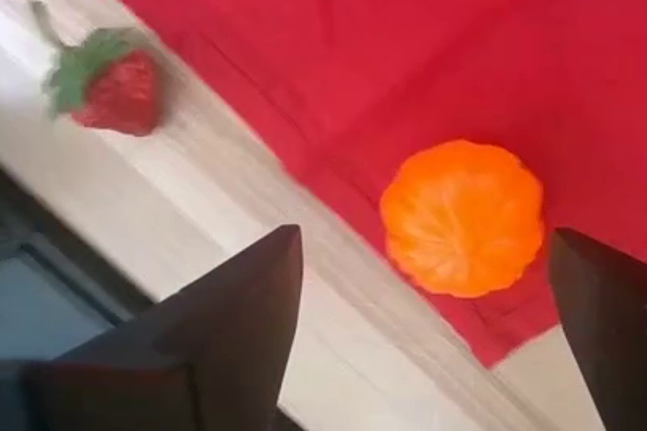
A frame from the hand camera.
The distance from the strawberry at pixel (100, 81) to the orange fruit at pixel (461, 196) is 12.4 cm.
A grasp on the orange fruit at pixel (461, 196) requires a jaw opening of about 5.0 cm.
